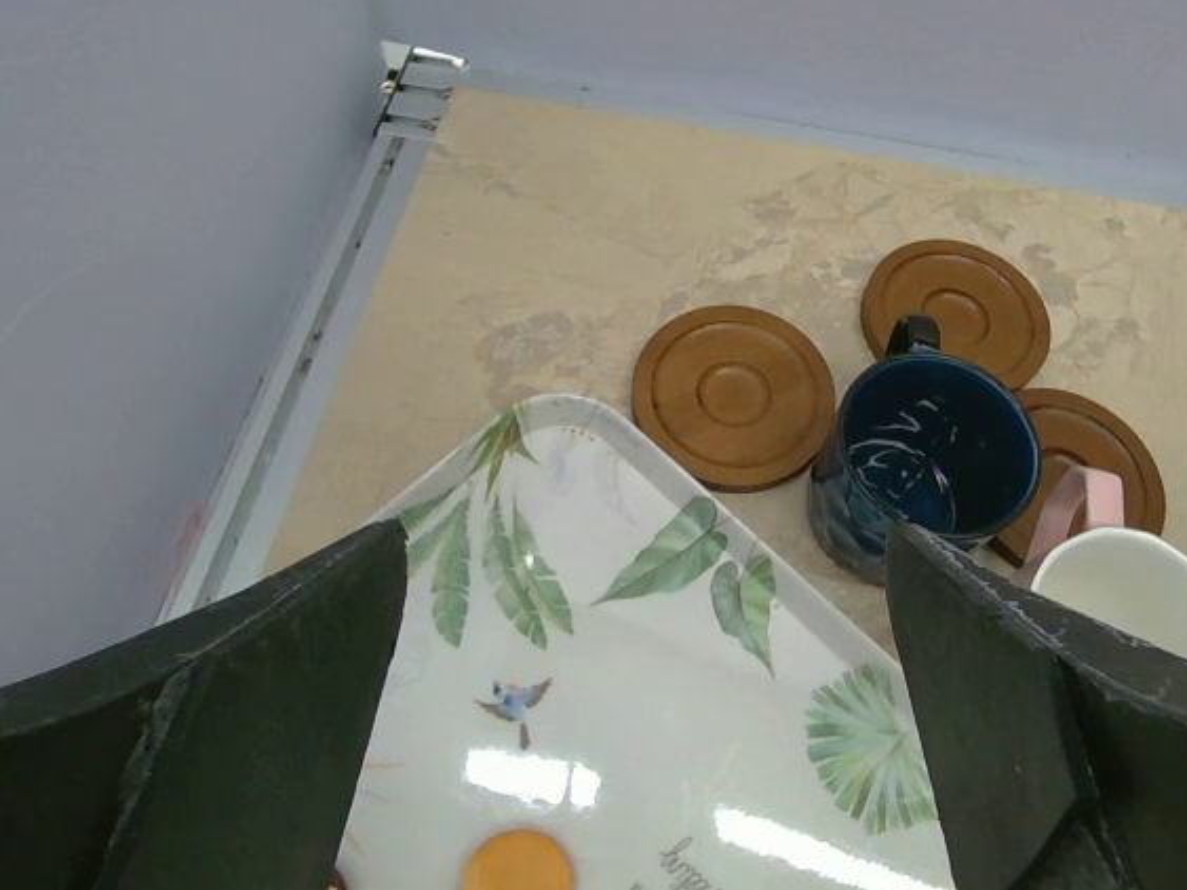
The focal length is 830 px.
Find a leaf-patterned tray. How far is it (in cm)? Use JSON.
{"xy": [620, 682], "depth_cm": 37.1}
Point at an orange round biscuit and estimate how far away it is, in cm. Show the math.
Location: (517, 867)
Edge pixels: (466, 866), (572, 866)
Size in pixels = 572 - 466 = 106 px
True size ≈ 4.2 cm
Depth = focal length * true size / size in pixels = 830 * 4.2 / 106 = 32.9 cm
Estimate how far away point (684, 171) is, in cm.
52.3
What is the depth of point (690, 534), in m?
0.407
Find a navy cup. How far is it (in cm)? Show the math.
Location: (935, 450)
Edge pixels: (831, 557), (993, 380)
Size in pixels = sqrt((993 - 831)^2 + (557 - 380)^2) = 240 px
True size ≈ 11.3 cm
Depth = focal length * true size / size in pixels = 830 * 11.3 / 240 = 39.1 cm
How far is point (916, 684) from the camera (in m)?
0.129
